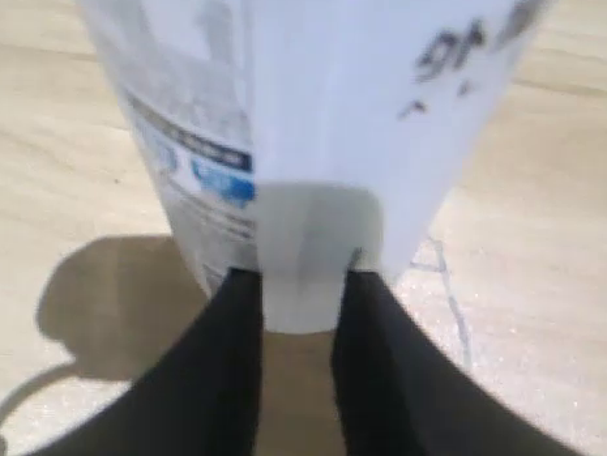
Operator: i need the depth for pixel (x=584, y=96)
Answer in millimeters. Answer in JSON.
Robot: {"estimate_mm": 199}
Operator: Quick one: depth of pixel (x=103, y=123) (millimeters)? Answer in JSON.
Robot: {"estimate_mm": 192}
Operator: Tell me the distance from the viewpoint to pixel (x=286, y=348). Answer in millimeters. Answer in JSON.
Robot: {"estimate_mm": 177}
